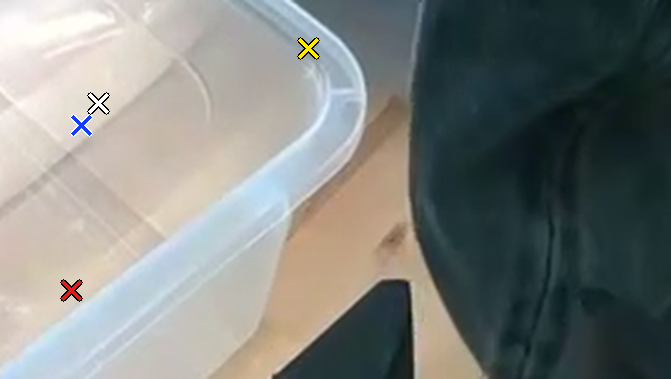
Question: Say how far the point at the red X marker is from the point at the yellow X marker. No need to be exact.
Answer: 158 mm

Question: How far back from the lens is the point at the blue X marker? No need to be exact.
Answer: 390 mm

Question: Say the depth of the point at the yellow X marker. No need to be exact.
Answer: 254 mm

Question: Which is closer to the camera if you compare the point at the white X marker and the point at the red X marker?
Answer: The point at the red X marker

